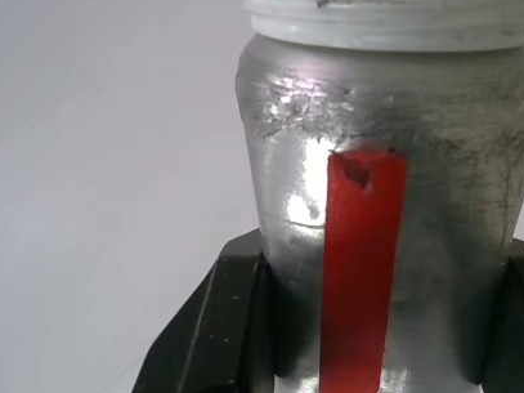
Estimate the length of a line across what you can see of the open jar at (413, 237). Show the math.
Physical size ≈ 3.6 cm
Endpoints: (262, 230), (509, 243)
Size in the image = sqrt((509 - 262)^2 + (243 - 230)^2) = 247 px
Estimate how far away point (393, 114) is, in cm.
6.0
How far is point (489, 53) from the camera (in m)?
0.062
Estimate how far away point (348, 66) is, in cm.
6.0
